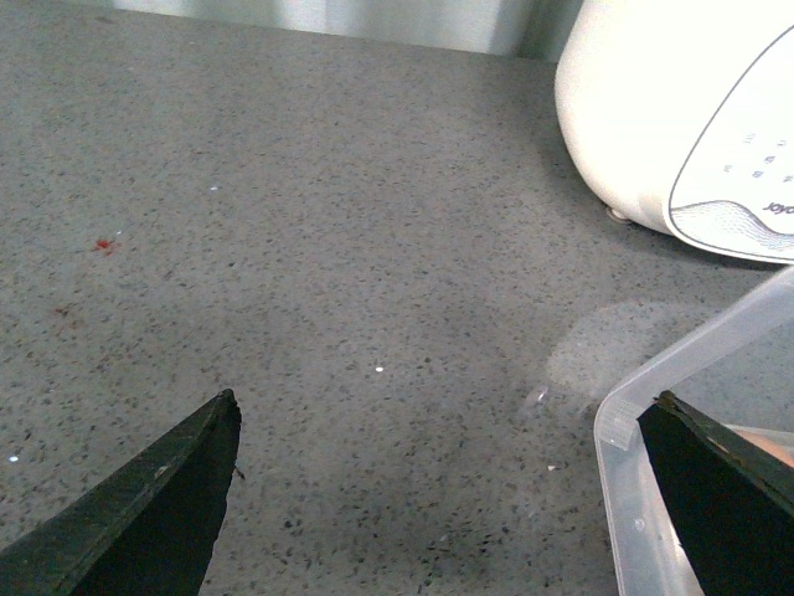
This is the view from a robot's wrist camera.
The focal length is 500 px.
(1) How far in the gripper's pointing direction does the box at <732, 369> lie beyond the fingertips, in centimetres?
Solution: 12.3
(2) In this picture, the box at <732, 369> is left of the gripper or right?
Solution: right
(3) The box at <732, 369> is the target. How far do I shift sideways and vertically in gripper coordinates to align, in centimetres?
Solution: right: 16.3, down: 8.4
